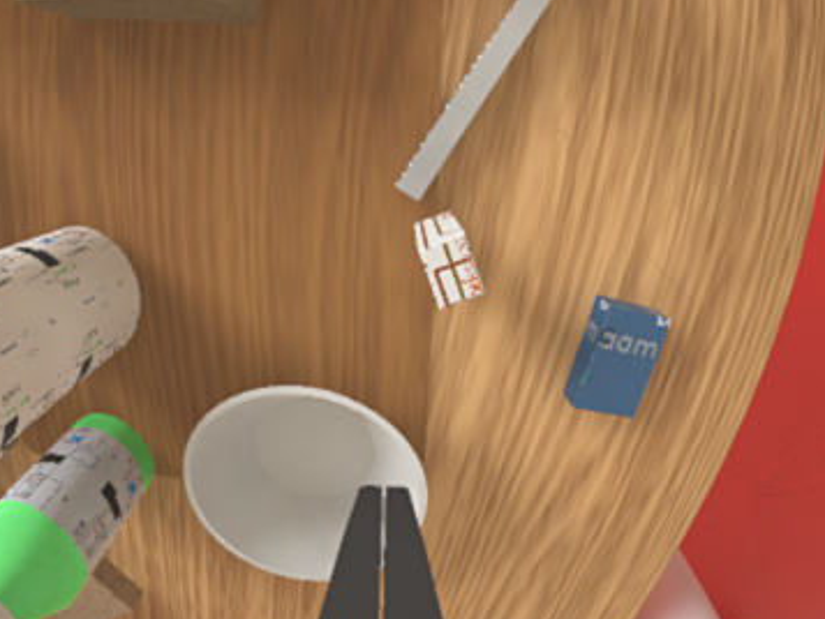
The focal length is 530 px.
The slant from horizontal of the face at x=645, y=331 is 0°.
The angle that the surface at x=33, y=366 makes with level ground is 90°.
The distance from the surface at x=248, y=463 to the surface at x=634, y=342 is 191 millimetres.
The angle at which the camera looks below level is 72°.
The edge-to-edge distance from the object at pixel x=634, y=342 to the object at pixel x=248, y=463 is 76 millimetres.
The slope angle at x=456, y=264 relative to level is 0°.
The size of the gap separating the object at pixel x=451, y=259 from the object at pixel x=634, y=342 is 64 millimetres.
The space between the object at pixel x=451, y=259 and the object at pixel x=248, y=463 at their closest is 50 millimetres.
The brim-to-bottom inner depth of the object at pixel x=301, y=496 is 37 millimetres.
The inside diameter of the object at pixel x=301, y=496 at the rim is 101 millimetres.
